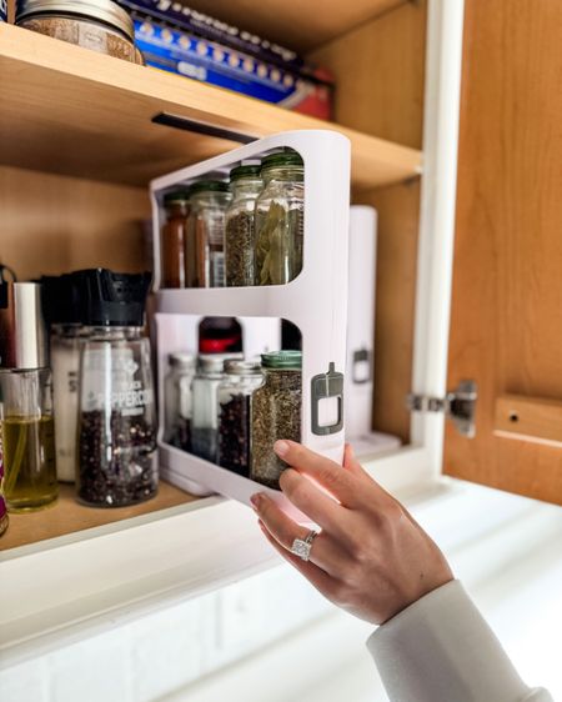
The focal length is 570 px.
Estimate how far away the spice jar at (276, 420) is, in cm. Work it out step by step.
Edges: (277, 351), (274, 489)
Real span ≈ 14.3 cm
Span in pixels = sqrt((277 - 274)^2 + (489 - 351)^2) = 138 px
Depth = focal length * real span / span in pixels = 570 * 14.3 / 138 = 59.1 cm
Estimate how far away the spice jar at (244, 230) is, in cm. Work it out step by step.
Edges: (247, 160), (237, 286)
Real span ≈ 14.2 cm
Span in pixels = sqrt((247 - 237)^2 + (286 - 160)^2) = 126 px
Depth = focal length * real span / span in pixels = 570 * 14.2 / 126 = 64.2 cm
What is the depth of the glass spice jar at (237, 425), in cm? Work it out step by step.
Edges: (243, 359), (228, 470)
Real span ≈ 13.5 cm
Span in pixels = sqrt((243 - 228)^2 + (470 - 359)^2) = 112 px
Depth = focal length * real span / span in pixels = 570 * 13.5 / 112 = 68.7 cm
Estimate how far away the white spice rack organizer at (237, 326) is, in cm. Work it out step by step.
Edges: (304, 129), (297, 520)
Real span ≈ 37.5 cm
Span in pixels = sqrt((304 - 297)^2 + (520 - 129)^2) = 391 px
Depth = focal length * real span / span in pixels = 570 * 37.5 / 391 = 54.7 cm
